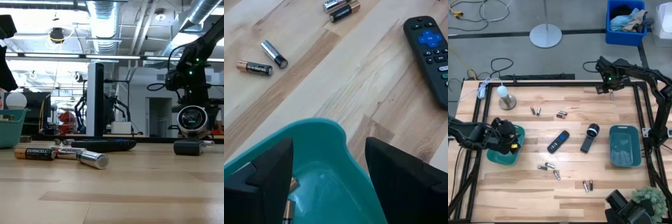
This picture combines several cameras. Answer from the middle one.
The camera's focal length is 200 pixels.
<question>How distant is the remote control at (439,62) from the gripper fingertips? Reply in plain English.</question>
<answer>Measured at the fingertips, my distance to the remote control at (439,62) is 8.2 inches.</answer>
